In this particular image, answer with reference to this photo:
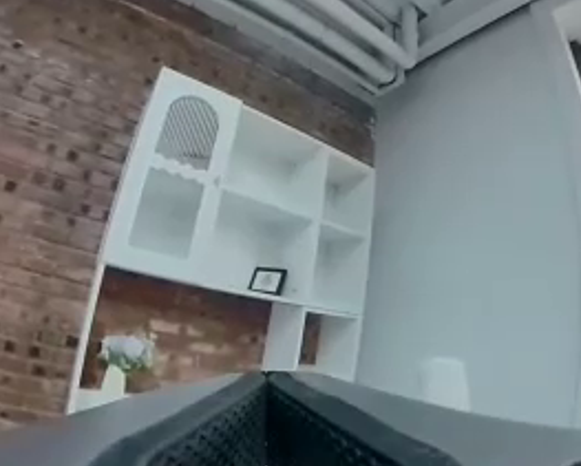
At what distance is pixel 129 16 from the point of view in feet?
3.914

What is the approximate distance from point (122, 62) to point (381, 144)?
147.5cm

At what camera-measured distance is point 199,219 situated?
98.0 cm

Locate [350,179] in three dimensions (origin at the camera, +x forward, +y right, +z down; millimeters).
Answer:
(1531, 280, -246)

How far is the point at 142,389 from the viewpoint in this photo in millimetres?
1101

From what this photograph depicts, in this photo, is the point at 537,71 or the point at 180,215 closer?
the point at 180,215

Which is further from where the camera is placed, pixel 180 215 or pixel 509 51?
pixel 509 51

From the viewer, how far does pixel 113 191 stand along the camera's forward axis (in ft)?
3.686

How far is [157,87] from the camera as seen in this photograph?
94.0 cm

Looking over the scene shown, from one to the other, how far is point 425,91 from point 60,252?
1.938 metres

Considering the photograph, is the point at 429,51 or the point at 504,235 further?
the point at 429,51

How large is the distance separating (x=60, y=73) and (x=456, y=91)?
184.6 centimetres

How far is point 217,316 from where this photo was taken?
1.304 m

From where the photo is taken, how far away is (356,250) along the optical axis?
142.0 cm

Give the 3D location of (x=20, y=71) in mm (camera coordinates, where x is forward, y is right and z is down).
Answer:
(931, -1004, -594)

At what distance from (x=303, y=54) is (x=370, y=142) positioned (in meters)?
0.661

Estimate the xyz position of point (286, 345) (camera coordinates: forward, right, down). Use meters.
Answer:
(1.204, -0.013, 0.416)

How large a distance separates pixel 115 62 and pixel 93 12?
27.8 centimetres

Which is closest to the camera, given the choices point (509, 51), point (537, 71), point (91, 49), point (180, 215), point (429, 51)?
point (180, 215)

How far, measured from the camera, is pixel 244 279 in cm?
132.8

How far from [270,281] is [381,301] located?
703 millimetres

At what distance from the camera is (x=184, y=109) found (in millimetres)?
1012

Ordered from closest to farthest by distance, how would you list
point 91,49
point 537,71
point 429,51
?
1. point 91,49
2. point 537,71
3. point 429,51
